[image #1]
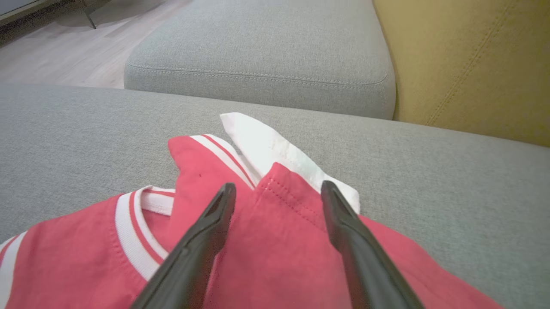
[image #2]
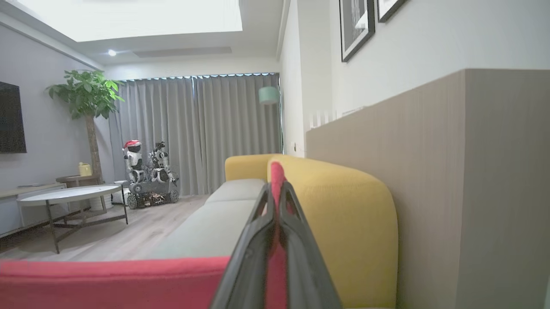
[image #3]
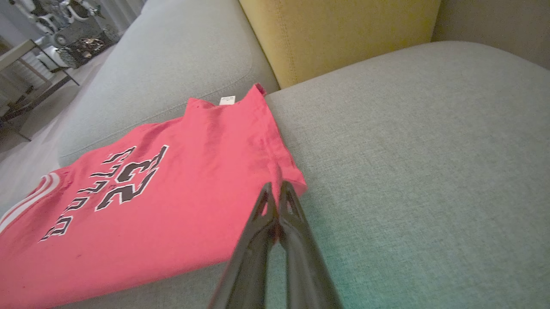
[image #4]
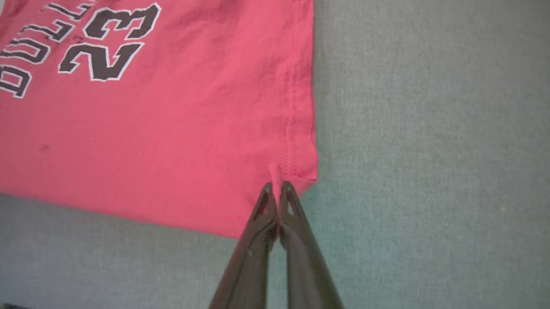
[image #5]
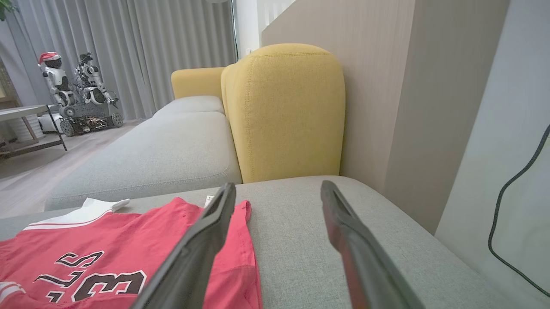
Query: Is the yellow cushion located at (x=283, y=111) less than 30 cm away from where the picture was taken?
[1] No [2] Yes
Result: 1
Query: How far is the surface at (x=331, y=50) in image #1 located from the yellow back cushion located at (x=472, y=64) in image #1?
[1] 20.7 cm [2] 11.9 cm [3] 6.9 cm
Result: 1
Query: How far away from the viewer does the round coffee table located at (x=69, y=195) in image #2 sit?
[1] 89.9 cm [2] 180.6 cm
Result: 2
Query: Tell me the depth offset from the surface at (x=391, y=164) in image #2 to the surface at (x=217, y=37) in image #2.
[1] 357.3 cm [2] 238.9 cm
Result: 2
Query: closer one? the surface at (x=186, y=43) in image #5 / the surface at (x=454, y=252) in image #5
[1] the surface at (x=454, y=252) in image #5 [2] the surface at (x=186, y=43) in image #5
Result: 1
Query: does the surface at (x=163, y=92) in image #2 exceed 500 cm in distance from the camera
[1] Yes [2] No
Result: 2
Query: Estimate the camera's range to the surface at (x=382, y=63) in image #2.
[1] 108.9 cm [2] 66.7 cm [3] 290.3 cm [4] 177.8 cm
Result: 1
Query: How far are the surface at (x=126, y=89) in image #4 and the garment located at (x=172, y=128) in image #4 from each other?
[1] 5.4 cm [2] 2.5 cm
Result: 1
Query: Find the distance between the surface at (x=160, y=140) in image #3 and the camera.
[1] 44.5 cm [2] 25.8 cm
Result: 2
